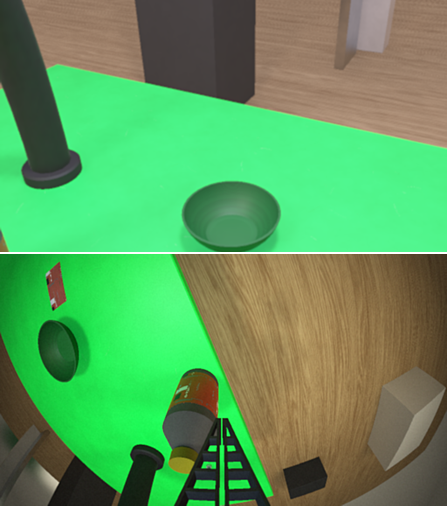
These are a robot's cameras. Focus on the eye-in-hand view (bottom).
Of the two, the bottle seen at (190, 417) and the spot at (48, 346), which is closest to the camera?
Comparing how far the bottle seen at (190, 417) and the spot at (48, 346) are from the camera, the nearer is the bottle seen at (190, 417).

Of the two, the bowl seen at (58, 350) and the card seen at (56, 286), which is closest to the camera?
Comparing how far the bowl seen at (58, 350) and the card seen at (56, 286) are from the camera, the nearer is the card.

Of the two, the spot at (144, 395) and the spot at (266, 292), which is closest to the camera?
Comparing how far the spot at (144, 395) and the spot at (266, 292) are from the camera, the nearer is the spot at (144, 395).

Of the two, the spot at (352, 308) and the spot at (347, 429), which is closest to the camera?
Comparing how far the spot at (352, 308) and the spot at (347, 429) are from the camera, the nearer is the spot at (352, 308).

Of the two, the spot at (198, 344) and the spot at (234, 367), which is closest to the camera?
Comparing how far the spot at (198, 344) and the spot at (234, 367) are from the camera, the nearer is the spot at (198, 344).

